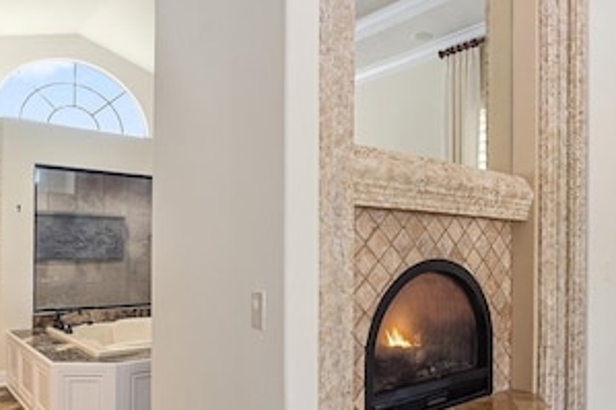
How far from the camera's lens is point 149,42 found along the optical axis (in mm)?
7156

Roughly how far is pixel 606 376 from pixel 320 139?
87.7 inches

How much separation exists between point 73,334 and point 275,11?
14.0 feet

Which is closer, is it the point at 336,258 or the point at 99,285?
the point at 336,258

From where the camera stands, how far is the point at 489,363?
2532 mm

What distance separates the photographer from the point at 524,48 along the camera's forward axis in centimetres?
273

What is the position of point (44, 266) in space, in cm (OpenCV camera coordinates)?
(-261, 69, 612)

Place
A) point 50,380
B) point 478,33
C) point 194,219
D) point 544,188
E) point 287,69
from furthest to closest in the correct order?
point 478,33 → point 50,380 → point 544,188 → point 194,219 → point 287,69

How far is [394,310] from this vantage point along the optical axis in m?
2.29

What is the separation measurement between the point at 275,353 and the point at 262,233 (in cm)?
37

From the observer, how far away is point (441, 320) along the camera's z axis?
2.47 metres

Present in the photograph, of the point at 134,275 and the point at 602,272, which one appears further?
the point at 134,275

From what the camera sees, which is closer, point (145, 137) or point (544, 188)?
point (544, 188)

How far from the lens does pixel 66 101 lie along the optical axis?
7566mm

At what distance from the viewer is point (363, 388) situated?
6.95 feet

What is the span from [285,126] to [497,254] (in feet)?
5.05

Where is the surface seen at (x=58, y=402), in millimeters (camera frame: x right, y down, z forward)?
(-1589, 1334, 3815)

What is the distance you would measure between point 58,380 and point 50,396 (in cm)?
14

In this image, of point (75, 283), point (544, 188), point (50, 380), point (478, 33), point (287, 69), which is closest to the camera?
point (287, 69)

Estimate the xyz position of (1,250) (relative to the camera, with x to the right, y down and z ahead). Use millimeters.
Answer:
(-2863, 490, 5857)

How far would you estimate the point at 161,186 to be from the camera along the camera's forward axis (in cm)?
249

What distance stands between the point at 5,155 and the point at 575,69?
5400mm

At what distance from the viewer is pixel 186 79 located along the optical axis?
2.31 meters
